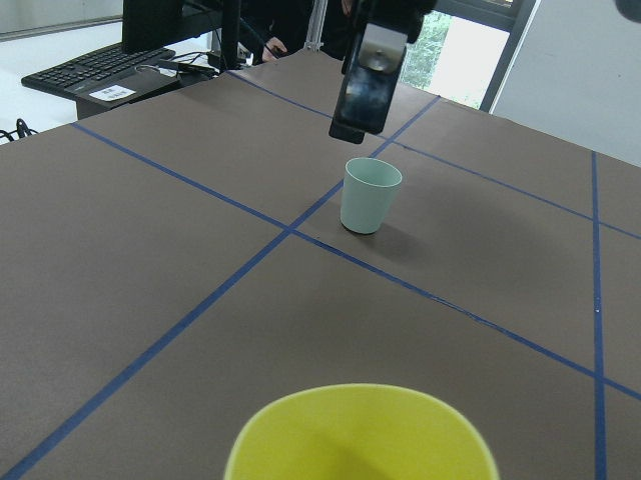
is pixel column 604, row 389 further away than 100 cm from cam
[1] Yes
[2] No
2
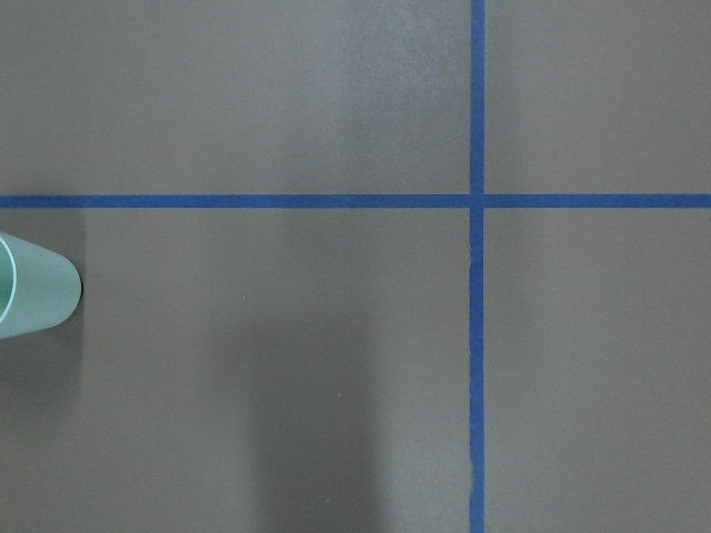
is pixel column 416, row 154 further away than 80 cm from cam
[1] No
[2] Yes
1
